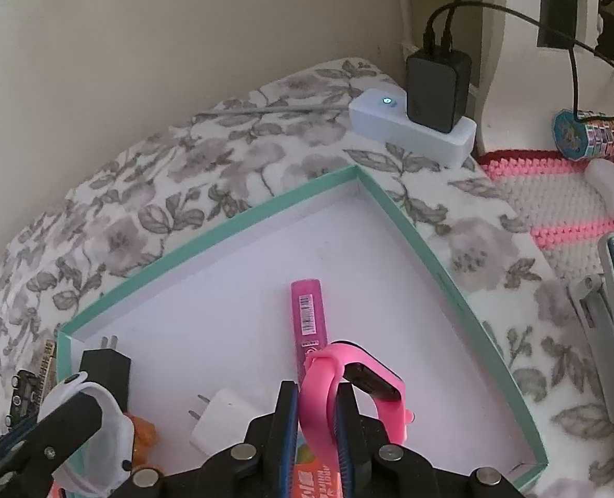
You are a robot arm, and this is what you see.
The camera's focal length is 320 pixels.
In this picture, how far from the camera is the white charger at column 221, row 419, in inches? It's roughly 5.8 inches from the lens.
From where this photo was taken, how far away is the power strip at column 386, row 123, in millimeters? Estimated at 267 millimeters.
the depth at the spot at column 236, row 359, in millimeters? 195 millimeters, roughly.
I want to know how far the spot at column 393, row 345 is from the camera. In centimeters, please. Roughly 17.9 centimeters from the viewpoint.
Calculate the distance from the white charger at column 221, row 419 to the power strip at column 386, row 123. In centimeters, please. Estimated: 26.3 centimeters.
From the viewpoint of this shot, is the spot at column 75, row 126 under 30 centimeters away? nope
